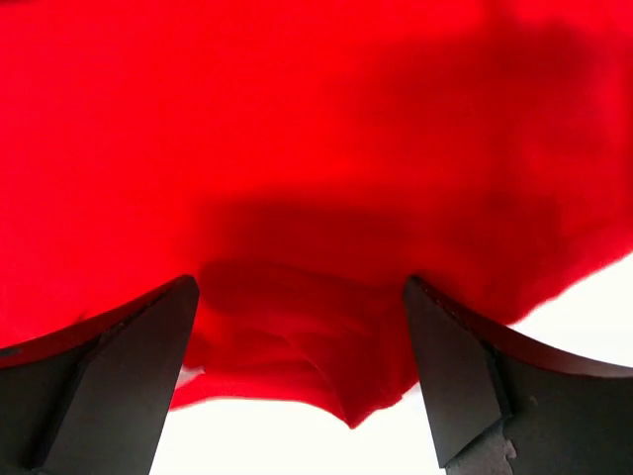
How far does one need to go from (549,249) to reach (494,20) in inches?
2.91

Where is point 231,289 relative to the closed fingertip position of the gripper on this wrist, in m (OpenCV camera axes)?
(-0.028, 0.002, 0.006)

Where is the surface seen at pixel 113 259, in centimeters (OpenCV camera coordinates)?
(-8.7, 0.7, 16.4)

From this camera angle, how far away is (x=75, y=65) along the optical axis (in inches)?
5.06

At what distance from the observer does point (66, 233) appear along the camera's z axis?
6.33 inches

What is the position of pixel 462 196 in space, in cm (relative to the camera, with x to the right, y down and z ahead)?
(4.8, -1.6, 12.8)

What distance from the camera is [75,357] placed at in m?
0.076

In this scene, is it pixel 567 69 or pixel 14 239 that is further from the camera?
pixel 14 239

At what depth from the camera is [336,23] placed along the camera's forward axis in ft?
0.366

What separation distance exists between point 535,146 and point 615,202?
0.032 meters

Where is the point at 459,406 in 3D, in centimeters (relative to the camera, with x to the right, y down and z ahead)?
(3.5, 4.0, 9.5)

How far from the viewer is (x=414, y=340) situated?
13.8cm

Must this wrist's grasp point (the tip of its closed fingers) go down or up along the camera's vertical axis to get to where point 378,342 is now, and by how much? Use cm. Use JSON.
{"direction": "down", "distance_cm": 2.4}

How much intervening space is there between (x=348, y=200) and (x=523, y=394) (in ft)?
0.270

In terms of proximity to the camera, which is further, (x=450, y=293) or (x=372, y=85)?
(x=450, y=293)

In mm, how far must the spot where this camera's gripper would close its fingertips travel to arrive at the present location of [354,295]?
21

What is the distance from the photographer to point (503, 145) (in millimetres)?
119

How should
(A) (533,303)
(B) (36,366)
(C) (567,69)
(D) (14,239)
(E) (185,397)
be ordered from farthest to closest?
(E) (185,397) > (D) (14,239) > (A) (533,303) > (C) (567,69) > (B) (36,366)

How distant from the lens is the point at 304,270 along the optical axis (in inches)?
5.83

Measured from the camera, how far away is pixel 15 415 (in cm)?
6.0

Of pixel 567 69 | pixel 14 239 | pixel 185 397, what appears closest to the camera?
pixel 567 69

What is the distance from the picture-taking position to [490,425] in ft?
0.256

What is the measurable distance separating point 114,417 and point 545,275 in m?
0.137

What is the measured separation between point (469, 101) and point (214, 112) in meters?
0.081

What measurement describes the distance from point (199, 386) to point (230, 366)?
24mm

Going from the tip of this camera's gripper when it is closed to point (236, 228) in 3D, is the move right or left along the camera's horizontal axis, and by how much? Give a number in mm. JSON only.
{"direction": "left", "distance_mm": 23}

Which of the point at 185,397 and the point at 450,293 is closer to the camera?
the point at 450,293
